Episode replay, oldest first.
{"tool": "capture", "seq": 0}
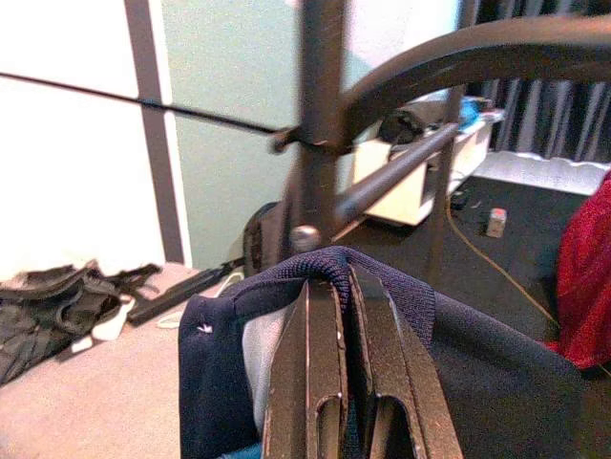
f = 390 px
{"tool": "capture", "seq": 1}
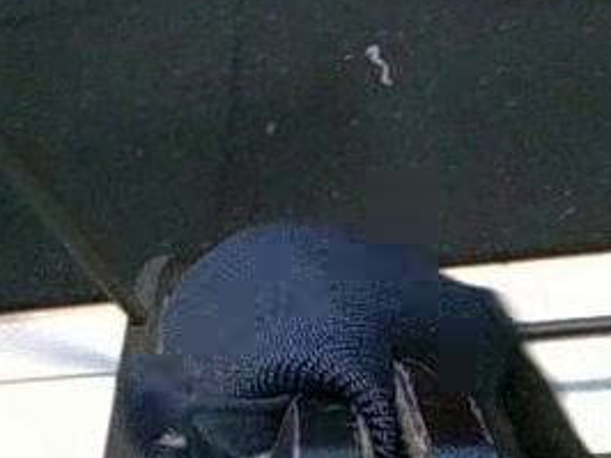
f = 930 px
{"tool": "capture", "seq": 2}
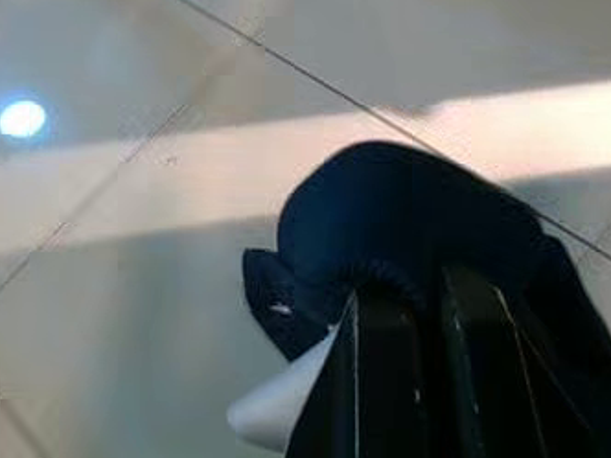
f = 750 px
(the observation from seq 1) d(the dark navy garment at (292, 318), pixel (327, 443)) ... 3.0 cm
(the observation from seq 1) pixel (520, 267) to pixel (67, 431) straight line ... 46.4 cm
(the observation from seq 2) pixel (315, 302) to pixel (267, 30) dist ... 98.4 cm
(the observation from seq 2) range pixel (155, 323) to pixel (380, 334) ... 84.7 cm
